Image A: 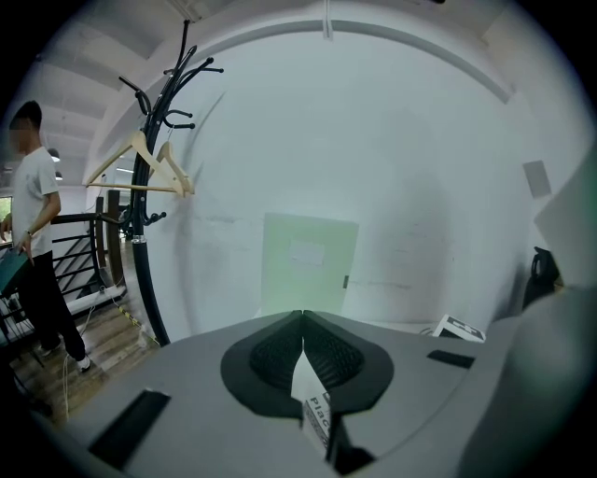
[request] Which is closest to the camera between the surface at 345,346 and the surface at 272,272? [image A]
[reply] surface at 345,346
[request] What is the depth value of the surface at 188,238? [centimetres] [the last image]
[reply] 51.8
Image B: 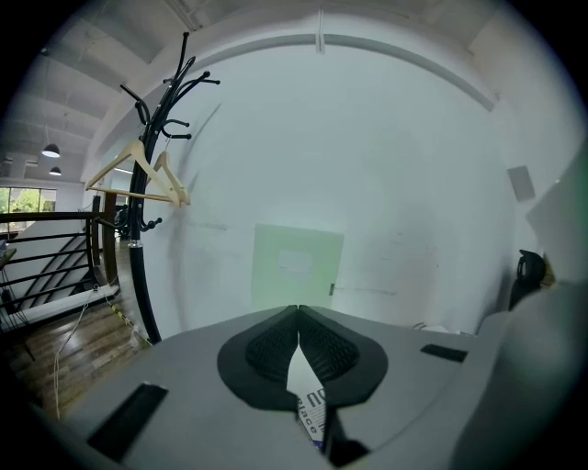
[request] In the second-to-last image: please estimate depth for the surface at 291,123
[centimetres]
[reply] 39.7
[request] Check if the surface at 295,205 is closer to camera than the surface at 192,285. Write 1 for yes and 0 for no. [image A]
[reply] 1
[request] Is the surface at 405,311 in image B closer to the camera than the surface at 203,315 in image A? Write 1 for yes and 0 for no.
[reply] 1
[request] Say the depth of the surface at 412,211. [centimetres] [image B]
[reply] 38.8
